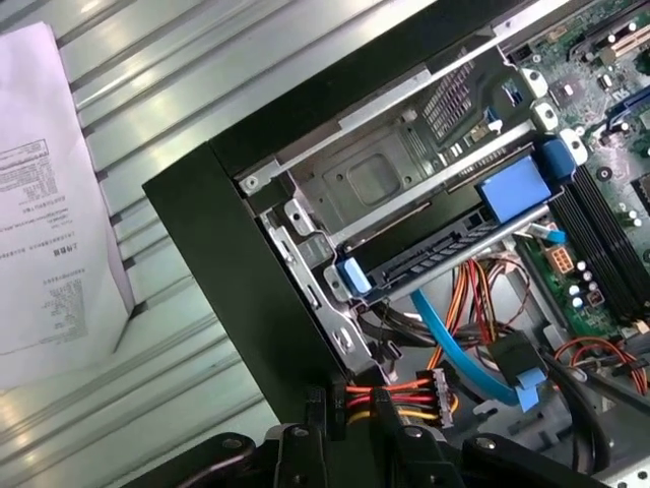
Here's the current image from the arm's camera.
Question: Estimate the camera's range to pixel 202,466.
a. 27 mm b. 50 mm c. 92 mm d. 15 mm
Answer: c. 92 mm

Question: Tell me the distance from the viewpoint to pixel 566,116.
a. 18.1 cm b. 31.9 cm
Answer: b. 31.9 cm

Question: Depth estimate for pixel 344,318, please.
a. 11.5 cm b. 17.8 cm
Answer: b. 17.8 cm

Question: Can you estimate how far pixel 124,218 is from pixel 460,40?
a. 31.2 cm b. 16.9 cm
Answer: a. 31.2 cm

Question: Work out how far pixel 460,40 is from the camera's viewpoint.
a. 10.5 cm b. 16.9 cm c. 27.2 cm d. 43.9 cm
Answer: b. 16.9 cm

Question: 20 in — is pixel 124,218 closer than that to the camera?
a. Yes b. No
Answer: a. Yes

